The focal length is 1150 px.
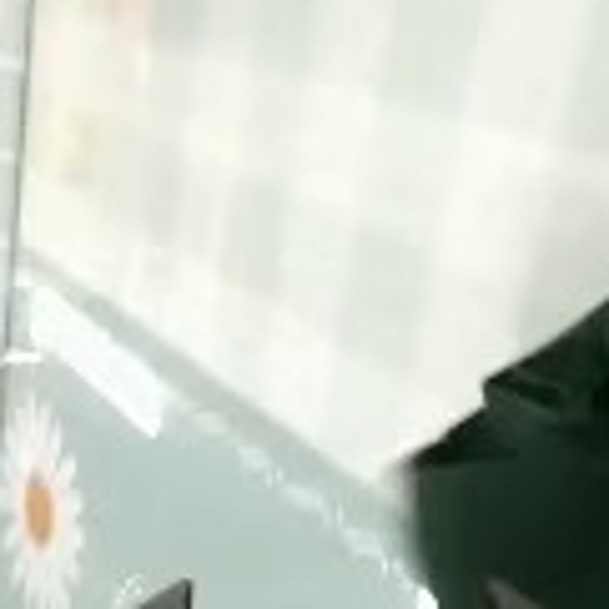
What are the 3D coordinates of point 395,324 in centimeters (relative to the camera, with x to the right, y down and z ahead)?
(2.7, 0.6, 34.3)

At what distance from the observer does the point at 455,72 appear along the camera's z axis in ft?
1.031

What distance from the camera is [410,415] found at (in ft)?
1.110

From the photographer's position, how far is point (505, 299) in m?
0.301

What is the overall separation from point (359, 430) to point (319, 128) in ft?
0.317

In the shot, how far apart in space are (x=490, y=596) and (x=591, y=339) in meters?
0.104

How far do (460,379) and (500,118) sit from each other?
0.234 feet

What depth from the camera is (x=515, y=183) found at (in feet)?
0.972

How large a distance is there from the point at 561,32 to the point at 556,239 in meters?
0.049

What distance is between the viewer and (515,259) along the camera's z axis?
297 millimetres

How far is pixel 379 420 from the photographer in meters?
0.351

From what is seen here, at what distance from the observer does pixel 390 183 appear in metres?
0.341

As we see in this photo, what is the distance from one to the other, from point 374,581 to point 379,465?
3.8 centimetres

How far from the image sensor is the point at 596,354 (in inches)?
10.63

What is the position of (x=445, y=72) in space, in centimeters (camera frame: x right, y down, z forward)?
(3.8, -6.3, 31.8)

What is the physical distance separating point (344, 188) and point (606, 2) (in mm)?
113

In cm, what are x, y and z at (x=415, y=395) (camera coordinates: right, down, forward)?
(3.2, 2.7, 33.6)

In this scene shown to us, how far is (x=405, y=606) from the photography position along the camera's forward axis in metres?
0.344
